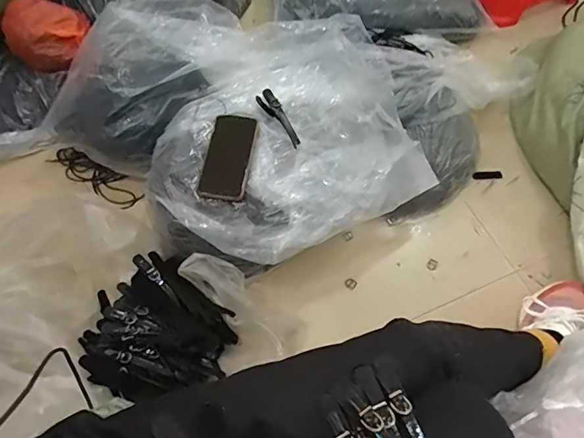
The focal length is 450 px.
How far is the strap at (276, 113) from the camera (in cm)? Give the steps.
Edge pixels: (262, 93), (300, 143)
Actual span across the view ≈ 11.3 cm
Span in the image = √((300 − 262)² + (143 − 93)²) = 63 px
Depth = focal length × actual span / span in the image = 450 × 11.3 / 63 = 80.7 cm
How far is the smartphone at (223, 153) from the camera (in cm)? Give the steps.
Edge pixels: (236, 115), (218, 200)
Actual span across the view ≈ 14.4 cm
Span in the image = √((236 − 218)² + (200 − 115)²) = 87 px
Depth = focal length × actual span / span in the image = 450 × 14.4 / 87 = 74.5 cm
